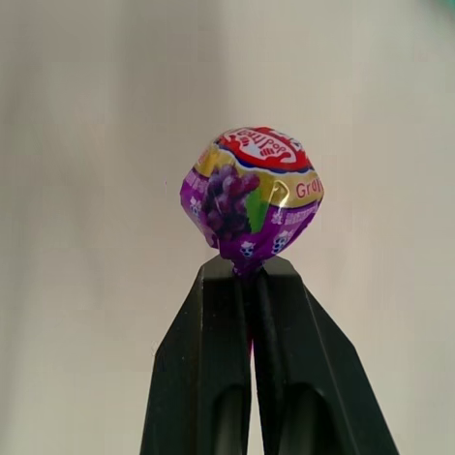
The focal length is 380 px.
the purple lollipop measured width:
28 mm
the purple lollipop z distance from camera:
73 mm
